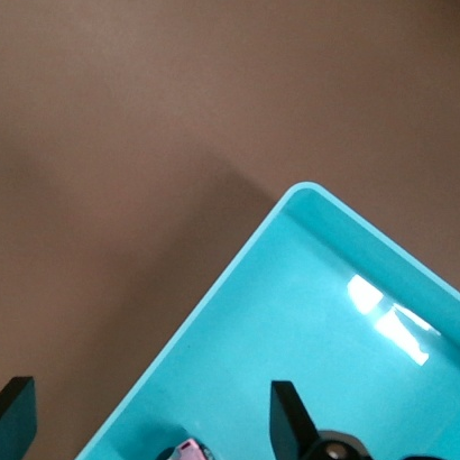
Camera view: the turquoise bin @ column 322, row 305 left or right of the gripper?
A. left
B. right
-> B.
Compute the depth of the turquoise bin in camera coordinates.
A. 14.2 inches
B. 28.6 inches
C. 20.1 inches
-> A.
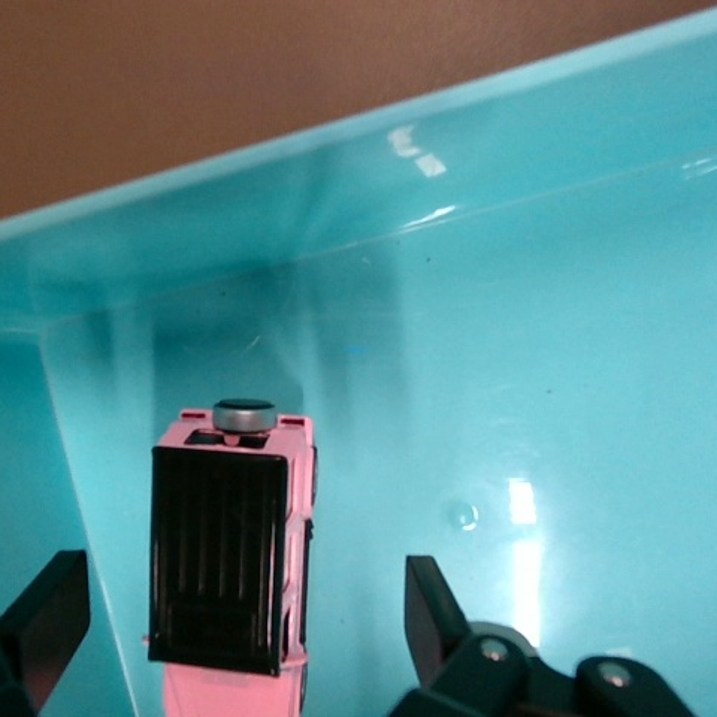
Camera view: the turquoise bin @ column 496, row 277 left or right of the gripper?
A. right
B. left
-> A.
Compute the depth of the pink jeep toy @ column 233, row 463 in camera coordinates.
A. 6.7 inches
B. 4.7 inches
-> A.
